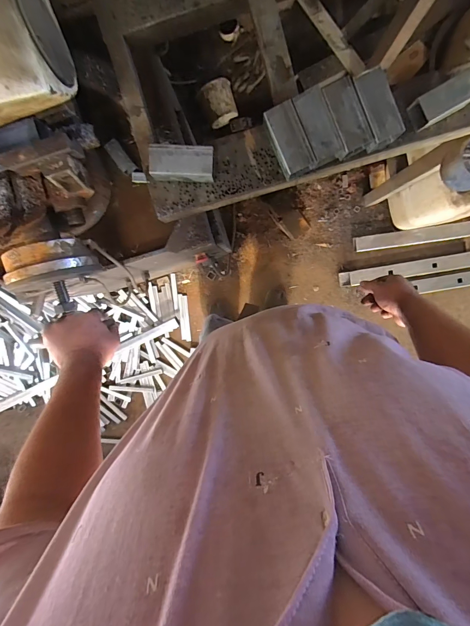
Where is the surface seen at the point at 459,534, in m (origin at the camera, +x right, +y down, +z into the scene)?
(0.113, 0.112, 0.167)

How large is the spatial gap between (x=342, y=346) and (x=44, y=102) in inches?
16.73

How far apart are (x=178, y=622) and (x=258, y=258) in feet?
4.130

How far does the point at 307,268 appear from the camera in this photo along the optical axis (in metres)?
1.358

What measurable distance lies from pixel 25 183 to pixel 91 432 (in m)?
0.438

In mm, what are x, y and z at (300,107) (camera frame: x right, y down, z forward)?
(97, -306, 492)

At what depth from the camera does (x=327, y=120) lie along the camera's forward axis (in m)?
0.489

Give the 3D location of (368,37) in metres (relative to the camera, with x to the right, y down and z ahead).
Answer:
(0.458, -0.947, 1.136)

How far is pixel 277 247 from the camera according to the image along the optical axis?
4.389 ft

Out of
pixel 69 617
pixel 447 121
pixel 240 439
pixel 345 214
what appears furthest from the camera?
pixel 345 214

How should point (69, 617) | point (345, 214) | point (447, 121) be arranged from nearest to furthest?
1. point (69, 617)
2. point (447, 121)
3. point (345, 214)

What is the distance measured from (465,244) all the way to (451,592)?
1474mm

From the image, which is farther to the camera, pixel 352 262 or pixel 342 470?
pixel 352 262

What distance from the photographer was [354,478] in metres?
0.200

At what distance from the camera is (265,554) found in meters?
0.181

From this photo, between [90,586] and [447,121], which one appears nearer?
[90,586]

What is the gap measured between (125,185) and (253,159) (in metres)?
0.326

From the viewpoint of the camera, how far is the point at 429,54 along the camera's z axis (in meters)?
1.140

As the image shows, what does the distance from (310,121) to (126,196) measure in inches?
16.71

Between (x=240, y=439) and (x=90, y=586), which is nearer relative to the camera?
(x=90, y=586)

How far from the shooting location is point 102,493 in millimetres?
251

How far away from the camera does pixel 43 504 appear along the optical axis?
35.4 centimetres

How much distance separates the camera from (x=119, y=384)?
4.654 ft
